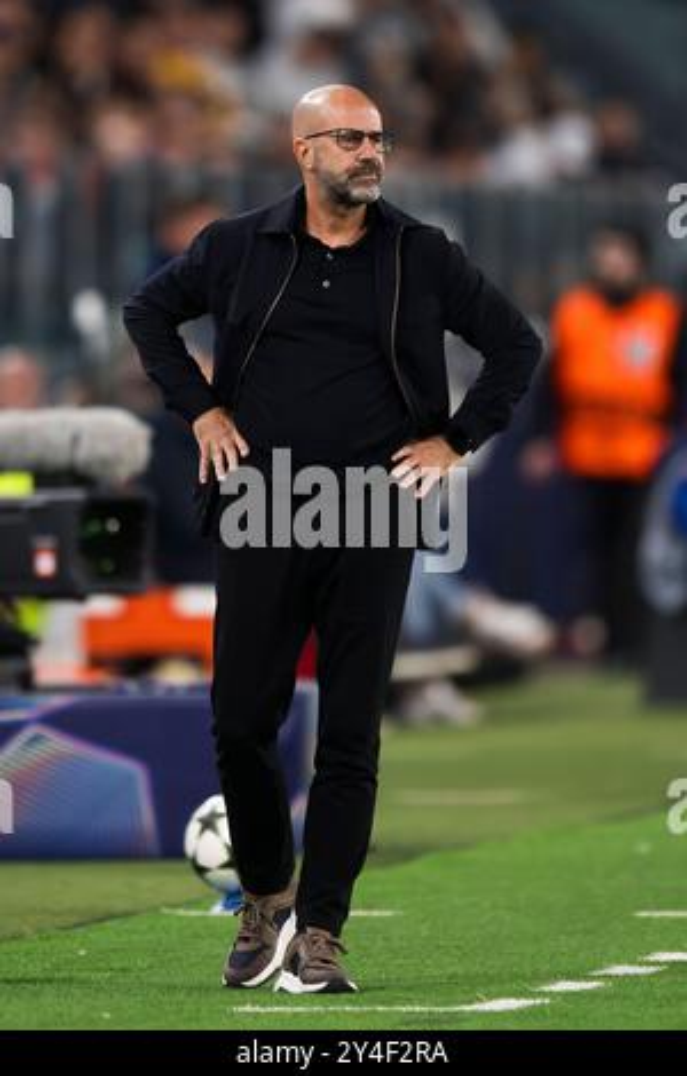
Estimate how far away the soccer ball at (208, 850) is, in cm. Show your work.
Endpoints: (209, 797), (227, 895)
Actual size ≈ 30.9 cm
Size in pixels = √((227 − 209)² + (895 − 797)²) = 100 px
Focal length ≈ 3610 px
Depth = focal length × actual size ÷ size in pixels = 3610 × 30.9 ÷ 100 = 1115.5 cm
